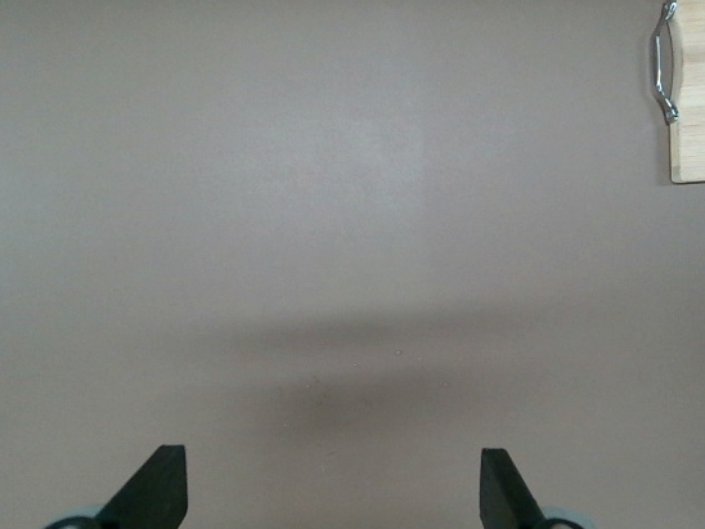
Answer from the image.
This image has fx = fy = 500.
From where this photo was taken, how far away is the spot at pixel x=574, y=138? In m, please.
approximately 0.496m
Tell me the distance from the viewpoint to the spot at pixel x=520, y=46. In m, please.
approximately 0.492m
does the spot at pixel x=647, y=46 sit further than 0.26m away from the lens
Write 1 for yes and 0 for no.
1
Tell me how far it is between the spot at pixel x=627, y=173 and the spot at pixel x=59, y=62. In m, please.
approximately 0.581m
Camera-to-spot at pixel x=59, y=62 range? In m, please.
approximately 0.503m
